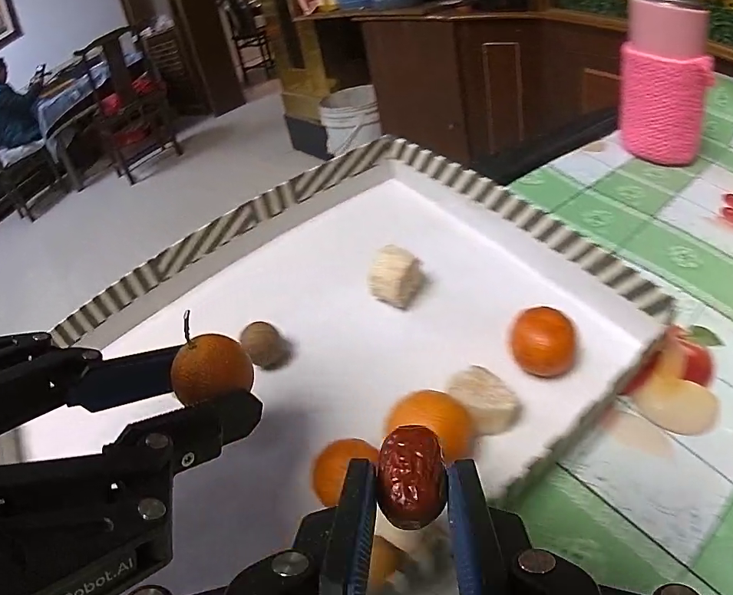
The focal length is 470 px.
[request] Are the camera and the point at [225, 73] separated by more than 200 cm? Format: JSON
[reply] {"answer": true}
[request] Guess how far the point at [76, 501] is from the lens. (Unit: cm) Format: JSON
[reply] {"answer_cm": 9.5}
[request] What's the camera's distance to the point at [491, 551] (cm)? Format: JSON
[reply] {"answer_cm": 7.5}
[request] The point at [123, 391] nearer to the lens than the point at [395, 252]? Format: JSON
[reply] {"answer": true}
